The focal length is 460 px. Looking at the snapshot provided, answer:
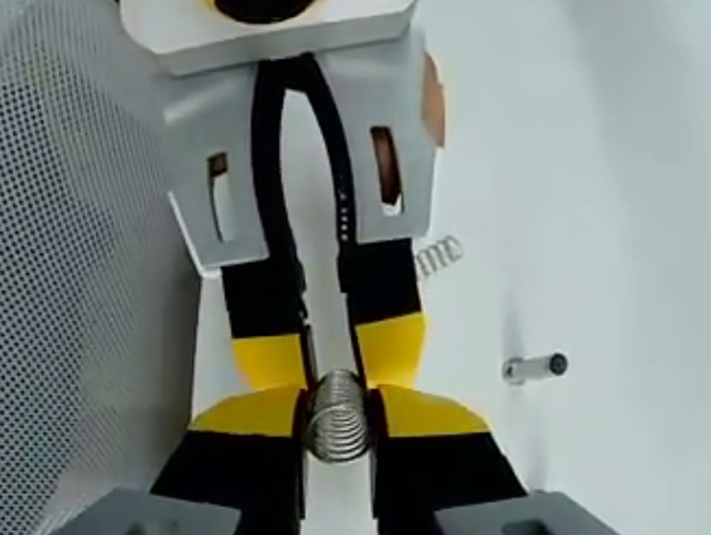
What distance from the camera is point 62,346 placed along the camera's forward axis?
0.695 ft

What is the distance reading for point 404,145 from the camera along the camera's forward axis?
0.128m

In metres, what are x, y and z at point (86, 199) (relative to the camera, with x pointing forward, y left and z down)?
(0.220, 0.147, -0.032)

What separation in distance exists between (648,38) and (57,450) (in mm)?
573

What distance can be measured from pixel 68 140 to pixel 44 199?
0.034 metres

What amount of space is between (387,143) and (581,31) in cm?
33.3

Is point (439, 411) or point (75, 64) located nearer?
point (439, 411)

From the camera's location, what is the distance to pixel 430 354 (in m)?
0.262

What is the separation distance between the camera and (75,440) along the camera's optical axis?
216 millimetres

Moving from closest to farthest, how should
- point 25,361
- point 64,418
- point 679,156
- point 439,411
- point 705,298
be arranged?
point 439,411, point 25,361, point 64,418, point 705,298, point 679,156

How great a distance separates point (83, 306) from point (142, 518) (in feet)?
0.685

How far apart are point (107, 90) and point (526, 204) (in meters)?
0.269

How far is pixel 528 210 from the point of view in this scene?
0.947 ft

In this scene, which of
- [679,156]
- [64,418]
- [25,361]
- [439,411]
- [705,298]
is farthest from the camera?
[679,156]

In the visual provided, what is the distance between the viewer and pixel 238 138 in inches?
4.94

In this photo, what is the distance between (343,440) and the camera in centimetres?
11.5

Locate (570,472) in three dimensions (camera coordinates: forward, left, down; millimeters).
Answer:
(243, -132, 131)

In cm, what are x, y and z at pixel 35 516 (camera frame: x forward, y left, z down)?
(17.8, 16.4, 14.5)

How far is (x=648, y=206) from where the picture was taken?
0.294m

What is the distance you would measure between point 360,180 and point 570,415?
0.216 m

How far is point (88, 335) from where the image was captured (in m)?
0.229

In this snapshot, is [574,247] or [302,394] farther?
[574,247]
